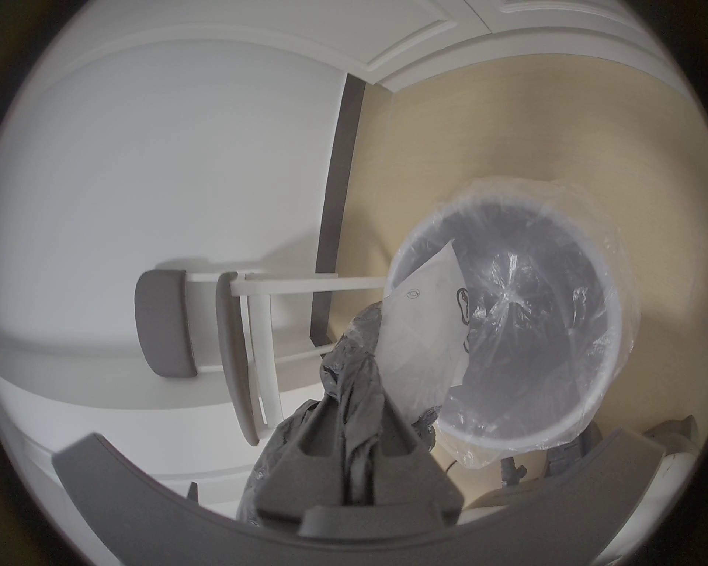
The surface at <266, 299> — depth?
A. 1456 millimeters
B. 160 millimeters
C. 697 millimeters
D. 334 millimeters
D. 334 millimeters

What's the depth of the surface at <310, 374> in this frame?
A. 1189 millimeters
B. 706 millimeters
B. 706 millimeters

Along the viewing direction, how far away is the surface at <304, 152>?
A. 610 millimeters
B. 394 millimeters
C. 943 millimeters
A. 610 millimeters

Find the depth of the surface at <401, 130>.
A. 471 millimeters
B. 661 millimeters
A. 471 millimeters

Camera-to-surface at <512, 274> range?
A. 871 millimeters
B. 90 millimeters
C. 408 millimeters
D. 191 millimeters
D. 191 millimeters

